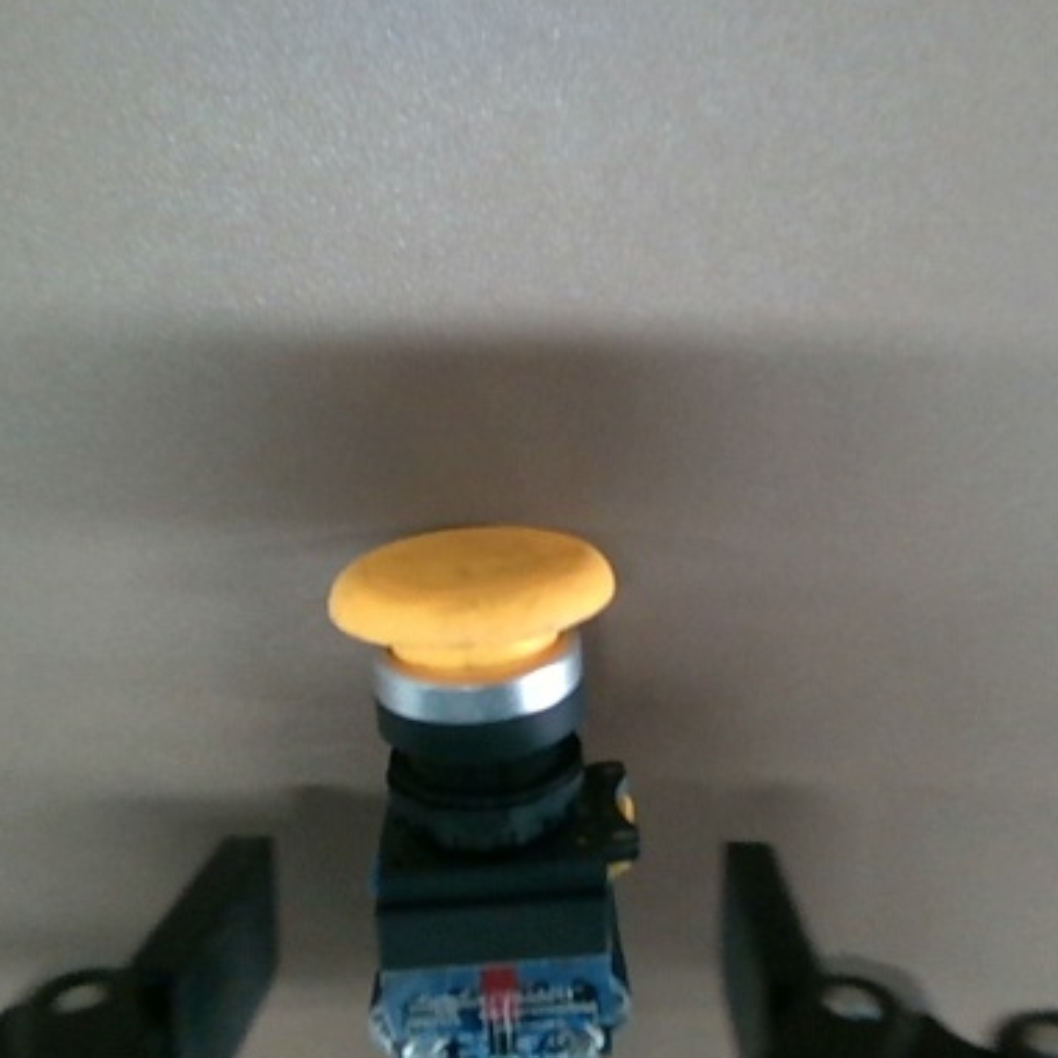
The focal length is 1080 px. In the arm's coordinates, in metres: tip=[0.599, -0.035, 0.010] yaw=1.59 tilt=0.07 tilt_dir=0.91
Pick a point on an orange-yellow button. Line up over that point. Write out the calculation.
Orange-yellow button: pixel (466, 602)
Where the gripper would land: (504, 892)
Gap right in the image ≈ -0.004 m
Gap up in the image ≈ 0.049 m
Image right, in the arm's axes = (cos(yaw), sin(yaw)) = (cos(1.59), sin(1.59)) = (-0.019, 1.000)
Image up, in the arm's axes = (-sin(yaw), cos(yaw)) = (-1.000, -0.019)
Move = gap right × image right + gap up × image up = -0.004 × (-0.019, 1.000) + 0.049 × (-1.000, -0.019) = (-0.049, -0.005) m
New position = tip + move = (0.599, -0.035) + (-0.049, -0.005) = (0.550, -0.040) m
Distance to move = √((-0.049)² + (-0.005)²) = 0.049 m
Lined up before the move (within 0.02 m)? 0.049 ≥ 0.02, so no
